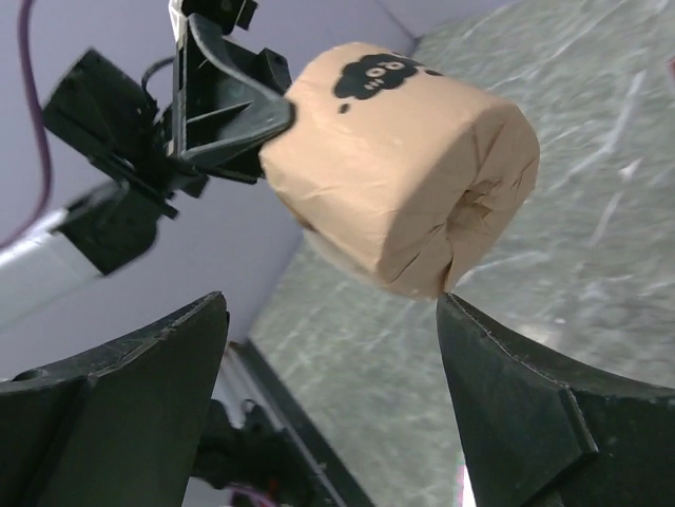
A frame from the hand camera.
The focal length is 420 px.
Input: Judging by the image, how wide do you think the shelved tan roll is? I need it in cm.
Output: Probably around 12.5 cm.
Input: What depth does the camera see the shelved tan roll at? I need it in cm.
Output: 17.1 cm, roughly.
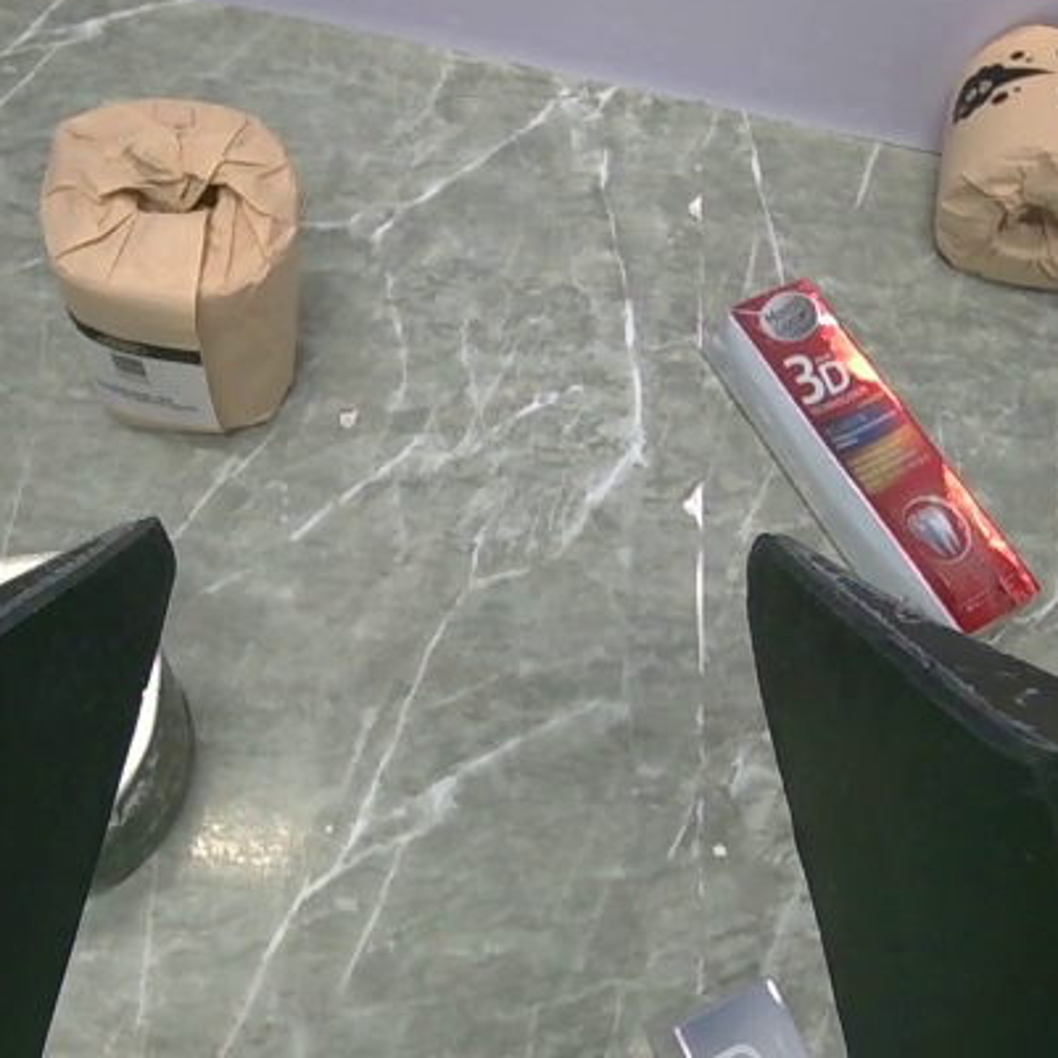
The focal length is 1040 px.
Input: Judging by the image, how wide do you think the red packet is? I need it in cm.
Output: Probably around 6.6 cm.
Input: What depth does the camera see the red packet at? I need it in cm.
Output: 49.8 cm, roughly.
